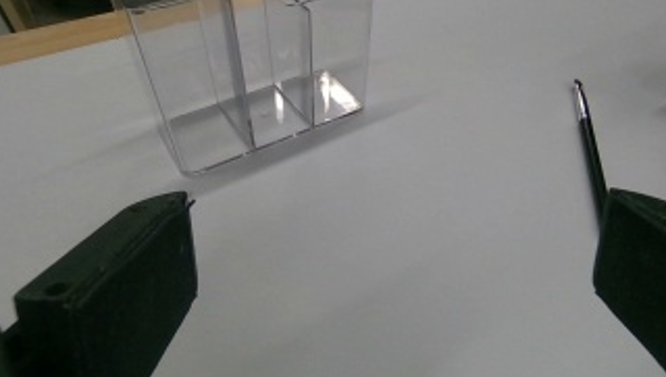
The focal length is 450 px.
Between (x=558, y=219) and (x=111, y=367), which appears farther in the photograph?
(x=558, y=219)

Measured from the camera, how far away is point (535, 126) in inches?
11.67

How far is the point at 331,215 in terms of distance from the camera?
24.3 centimetres

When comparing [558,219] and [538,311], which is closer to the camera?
[538,311]

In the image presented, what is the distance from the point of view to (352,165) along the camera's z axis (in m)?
0.269

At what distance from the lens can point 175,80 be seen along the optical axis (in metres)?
0.219

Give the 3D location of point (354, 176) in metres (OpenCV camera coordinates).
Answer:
(0.013, -0.007, 0.264)

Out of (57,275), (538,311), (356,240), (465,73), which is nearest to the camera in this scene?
(57,275)

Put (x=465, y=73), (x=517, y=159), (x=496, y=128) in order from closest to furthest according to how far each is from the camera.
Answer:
(x=517, y=159)
(x=496, y=128)
(x=465, y=73)

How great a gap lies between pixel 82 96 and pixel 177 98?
0.131 meters

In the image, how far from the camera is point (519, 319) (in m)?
0.202

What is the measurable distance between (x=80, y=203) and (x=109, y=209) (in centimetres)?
1.8

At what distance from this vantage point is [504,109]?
30.8 centimetres

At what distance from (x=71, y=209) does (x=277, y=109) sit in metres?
0.124

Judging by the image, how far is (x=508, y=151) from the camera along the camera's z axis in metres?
0.279

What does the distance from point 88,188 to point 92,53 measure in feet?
0.497

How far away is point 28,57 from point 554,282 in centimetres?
42.9

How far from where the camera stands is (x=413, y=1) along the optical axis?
1.386 ft

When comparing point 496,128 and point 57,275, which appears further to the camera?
point 496,128

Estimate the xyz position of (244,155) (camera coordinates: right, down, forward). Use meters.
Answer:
(-0.053, -0.020, 0.274)

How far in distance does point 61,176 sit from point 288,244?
0.465ft

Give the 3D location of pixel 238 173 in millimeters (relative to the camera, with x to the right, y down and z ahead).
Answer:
(-54, -9, 264)

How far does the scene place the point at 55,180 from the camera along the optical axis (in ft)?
0.856
